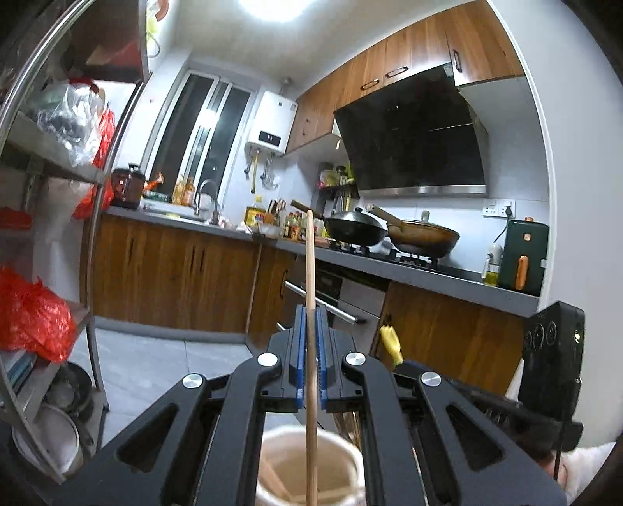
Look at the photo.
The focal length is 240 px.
Prompt: Who's farther from the camera here, the cream holder near x=346, y=455 or the kitchen counter near x=389, y=268? Answer in a sentence.
Response: The more distant is the kitchen counter.

Prompt: What depth would a depth sensor at the camera report for the surface at x=218, y=204? Roughly is fine. Tell me briefly.
Response: 1.9m, roughly.

Prompt: I want the one farther from the camera, the wooden chopstick near x=309, y=272 or the surface at x=277, y=285. Tell me briefly.
Response: Farther: the surface at x=277, y=285

Prompt: Quick one: depth of the surface at x=368, y=308? Roughly is fine. Answer in a sentence.
Response: I'd say 0.7m.

Prompt: Where along the depth axis is the surface at x=339, y=182, counting from the camera? Roughly is fine. Answer in a sentence.
Response: It's 1.7m away.

